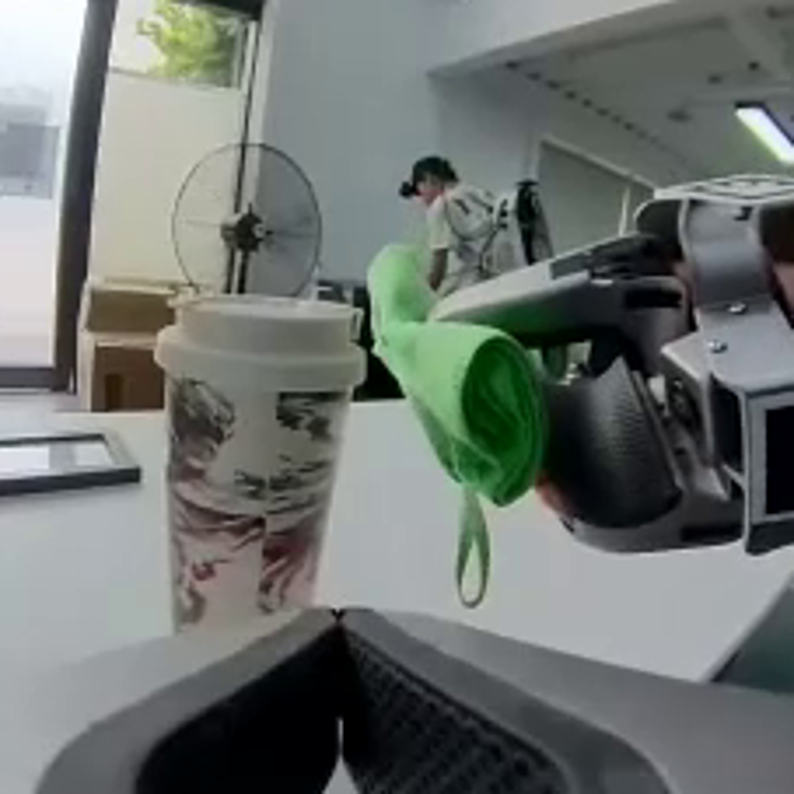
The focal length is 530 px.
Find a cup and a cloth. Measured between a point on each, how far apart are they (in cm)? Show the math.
Cup: at (257, 372), depth ≈ 18.6 cm
Cloth: at (466, 386), depth ≈ 17.4 cm
Offset in the image plane ≈ 7.2 cm
Depth offset = 18.6 - 17.4 = 1.2 cm
Distance = √(offset in the image plane² + depth offset²) = √(7.2² + 1.2²) = 7.3 cm
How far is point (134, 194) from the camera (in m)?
2.978
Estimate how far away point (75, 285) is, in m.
2.881
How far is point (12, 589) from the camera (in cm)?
27.5
